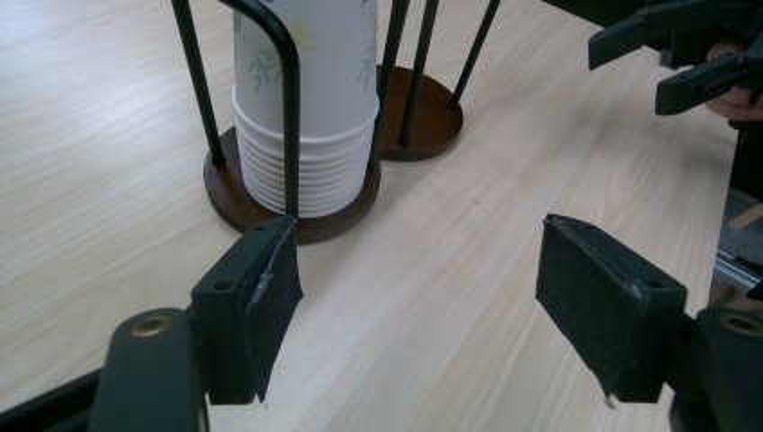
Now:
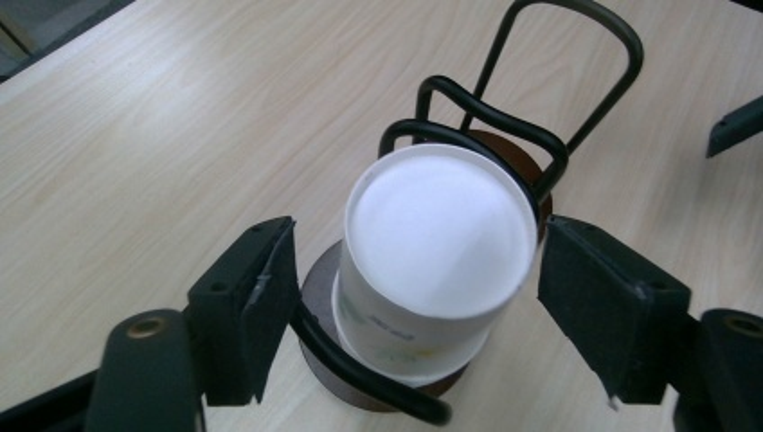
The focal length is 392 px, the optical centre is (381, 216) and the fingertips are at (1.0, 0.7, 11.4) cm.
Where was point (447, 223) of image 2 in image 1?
out of view
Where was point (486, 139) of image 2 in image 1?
[408, 72]
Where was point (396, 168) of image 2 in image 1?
out of view
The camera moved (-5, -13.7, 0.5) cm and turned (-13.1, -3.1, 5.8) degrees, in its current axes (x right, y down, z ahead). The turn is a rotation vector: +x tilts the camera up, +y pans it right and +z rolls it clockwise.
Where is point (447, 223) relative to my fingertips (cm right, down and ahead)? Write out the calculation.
Match in image 1: out of view, so can't triangulate
Depth ~ 11.2 cm
Right of the camera = (x - centre x) * depth / focal length = (447 - 381) * 11.2 / 392 = 1.9 cm
Down from the camera = (y - centre y) * depth / focal length = (223 - 216) * 11.2 / 392 = 0.2 cm
Offset = (right, down, depth) - fingertips = (1.9, 0.2, 11.2) - (1.0, 0.7, 11.4) = (0.9, -0.5, -0.2) cm
Between the fingers? yes
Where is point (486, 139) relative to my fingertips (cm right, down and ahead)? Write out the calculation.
Match in image 1: (408, 72)
Lens distortion: small
With the camera's turn undone = (408, 72) rotated by (13.1, 3.1, -5.8) degrees = (413, -46)
Disparity in y = -46 - 139 = -185 px
Pixels from centre = -46 - 216 = -262 px
Depth = (focal length * move down - pixels from centre * move ahead) / disparity = (392 * (-13.7) - (-262) * 0.5) / (-185) = (-5370.4 - (-131)) / (-185) = -5239.4 / (-185) = 28.3 cm
Right of the camera = (x - centre x) * depth / focal length = (486 - 381) * 28.3 / 392 = 7.6 cm
Down from the camera = (y - centre y) * depth / focal length = (139 - 216) * 28.3 / 392 = -5.6 cm
Offset = (right, down, depth) - fingertips = (7.6, -5.6, 28.3) - (1.0, 0.7, 11.4) = (6.6, -6.3, 16.9) cm
Between the fingers? no
